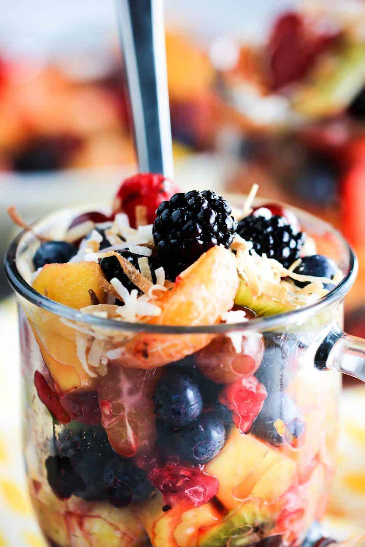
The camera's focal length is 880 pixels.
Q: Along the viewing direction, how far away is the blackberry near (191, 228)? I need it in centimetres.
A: 22.6 centimeters
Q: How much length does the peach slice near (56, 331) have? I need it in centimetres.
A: 3.3 centimeters
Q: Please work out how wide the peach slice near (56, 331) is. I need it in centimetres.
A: 1.9 centimeters
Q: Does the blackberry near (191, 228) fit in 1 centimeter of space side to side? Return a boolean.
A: false
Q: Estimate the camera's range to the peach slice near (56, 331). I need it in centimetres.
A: 21.7 centimeters
